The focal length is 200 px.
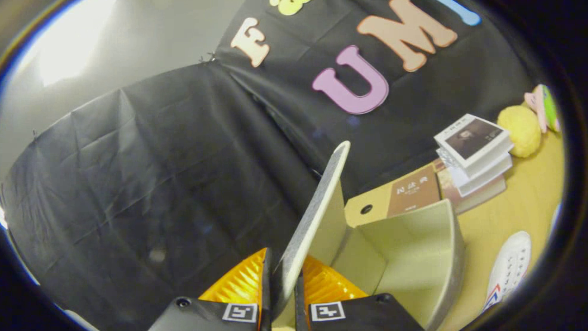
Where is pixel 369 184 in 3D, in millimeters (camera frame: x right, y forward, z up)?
(431, 1053, -120)

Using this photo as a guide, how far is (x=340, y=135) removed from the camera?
1.039 meters

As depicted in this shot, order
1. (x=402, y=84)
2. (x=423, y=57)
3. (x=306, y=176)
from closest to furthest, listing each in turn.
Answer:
(x=423, y=57) < (x=402, y=84) < (x=306, y=176)

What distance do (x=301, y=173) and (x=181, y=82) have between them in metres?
1.022

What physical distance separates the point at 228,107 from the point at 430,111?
3.604 ft

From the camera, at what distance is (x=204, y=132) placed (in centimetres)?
91.5

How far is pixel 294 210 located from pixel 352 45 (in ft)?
3.270

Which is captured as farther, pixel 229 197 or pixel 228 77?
pixel 228 77

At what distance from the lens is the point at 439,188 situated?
43.1 cm

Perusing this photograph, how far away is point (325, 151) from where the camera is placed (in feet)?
3.698

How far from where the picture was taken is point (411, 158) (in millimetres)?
858

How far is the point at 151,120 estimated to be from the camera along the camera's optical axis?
76.3 cm

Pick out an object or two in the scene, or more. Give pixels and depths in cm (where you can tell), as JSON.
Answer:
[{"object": "box lid", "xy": [315, 215]}, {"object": "worktop", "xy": [524, 203]}, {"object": "open storage box", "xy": [422, 250], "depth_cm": 28.2}]

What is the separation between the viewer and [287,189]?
1.016 meters

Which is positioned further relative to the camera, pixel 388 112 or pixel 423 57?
pixel 388 112

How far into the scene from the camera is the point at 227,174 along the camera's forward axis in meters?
0.866

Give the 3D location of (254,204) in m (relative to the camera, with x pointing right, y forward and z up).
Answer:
(-0.178, 0.853, -0.203)

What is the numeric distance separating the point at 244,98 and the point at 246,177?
2.103 feet
